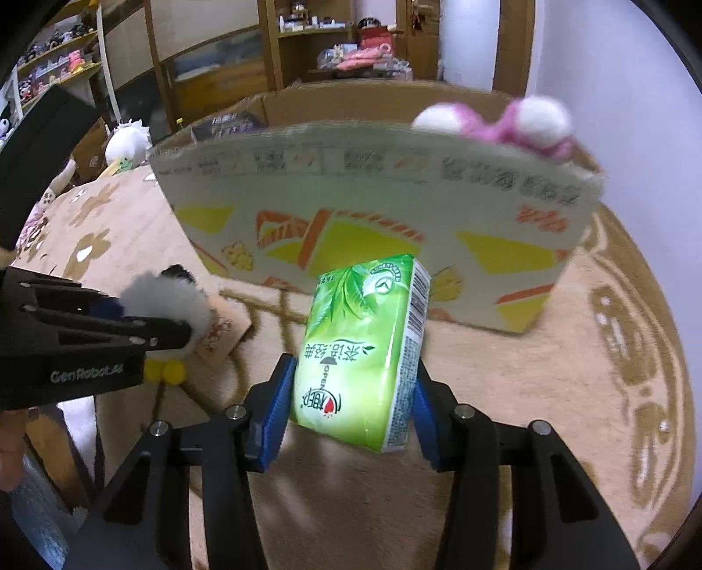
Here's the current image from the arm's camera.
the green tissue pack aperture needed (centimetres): 4.8
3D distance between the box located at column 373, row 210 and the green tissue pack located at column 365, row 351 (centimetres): 5.8
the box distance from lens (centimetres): 11.1
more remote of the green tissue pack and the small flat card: small flat card
